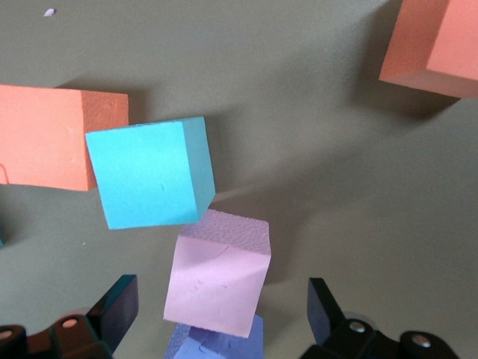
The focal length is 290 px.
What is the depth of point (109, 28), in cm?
20.8
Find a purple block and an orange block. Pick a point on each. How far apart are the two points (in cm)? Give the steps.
Purple block: pixel (216, 342), depth ≈ 21.0 cm
Orange block: pixel (435, 42), depth ≈ 14.6 cm
Offset across the image ≈ 22.1 cm
Depth offset = 21.0 - 14.6 = 6.4 cm
Straight-line distance = √(offset across the image² + depth offset²) = √(22.1² + 6.4²) = 23.0 cm
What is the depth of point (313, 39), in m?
0.202
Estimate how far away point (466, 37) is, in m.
0.144
